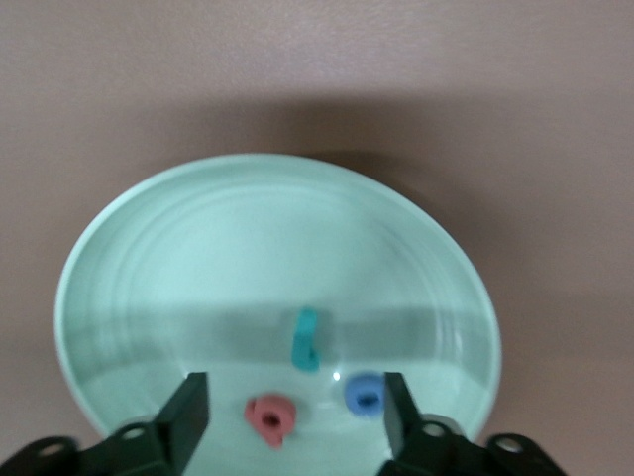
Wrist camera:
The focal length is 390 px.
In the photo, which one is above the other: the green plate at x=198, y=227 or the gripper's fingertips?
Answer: the green plate at x=198, y=227
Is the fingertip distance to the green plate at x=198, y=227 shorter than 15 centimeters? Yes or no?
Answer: yes
